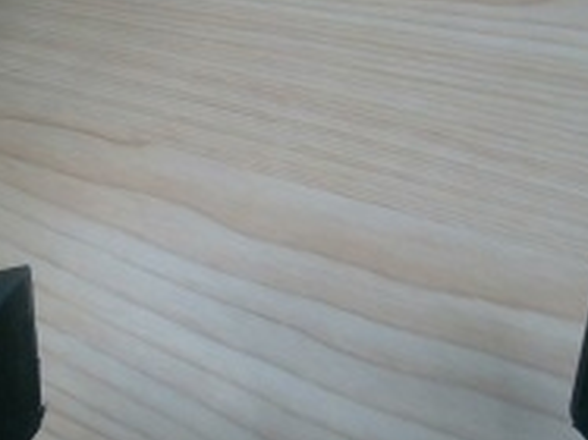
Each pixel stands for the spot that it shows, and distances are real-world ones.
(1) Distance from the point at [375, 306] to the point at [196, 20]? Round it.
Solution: 12 cm
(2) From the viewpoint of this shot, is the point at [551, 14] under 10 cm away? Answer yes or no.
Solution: no
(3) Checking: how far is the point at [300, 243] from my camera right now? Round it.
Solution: 16 cm
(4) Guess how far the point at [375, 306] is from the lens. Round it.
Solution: 15 cm
